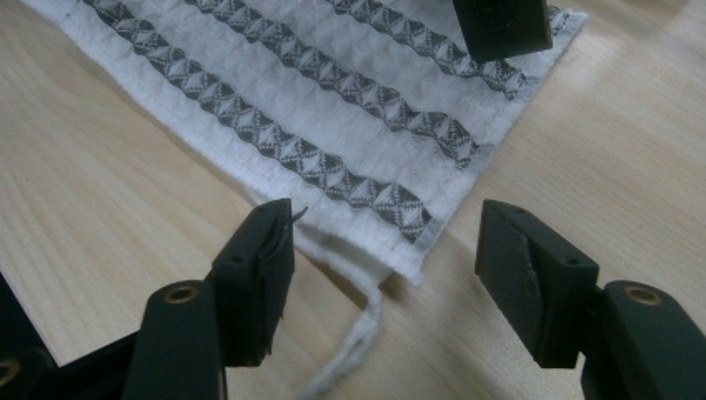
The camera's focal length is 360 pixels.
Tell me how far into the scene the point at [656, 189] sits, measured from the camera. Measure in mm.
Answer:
Approx. 124 mm
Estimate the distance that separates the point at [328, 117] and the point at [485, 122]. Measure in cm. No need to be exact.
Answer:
Approx. 5 cm
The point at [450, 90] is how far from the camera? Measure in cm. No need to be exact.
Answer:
Approx. 13 cm
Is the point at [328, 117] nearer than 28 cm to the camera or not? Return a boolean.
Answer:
True
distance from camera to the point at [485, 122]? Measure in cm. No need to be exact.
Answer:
Approx. 13 cm
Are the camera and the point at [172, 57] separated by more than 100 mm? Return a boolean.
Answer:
True
